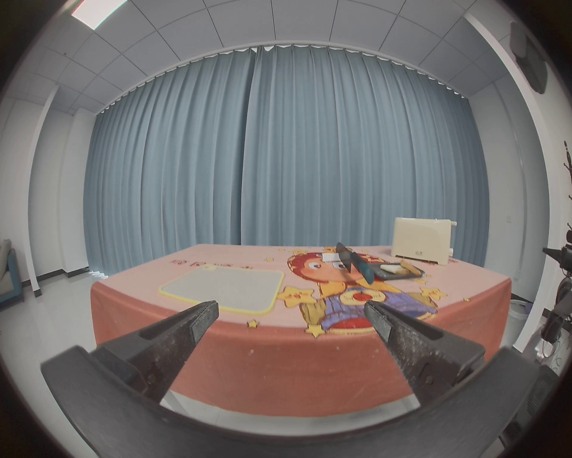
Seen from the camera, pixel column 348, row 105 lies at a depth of 45 inches.
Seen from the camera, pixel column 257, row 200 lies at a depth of 50 inches.
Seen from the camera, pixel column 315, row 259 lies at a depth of 22 inches.
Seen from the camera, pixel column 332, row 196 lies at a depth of 48 inches.
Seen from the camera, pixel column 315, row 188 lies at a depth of 48 inches.
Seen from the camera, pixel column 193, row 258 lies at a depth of 21 inches.
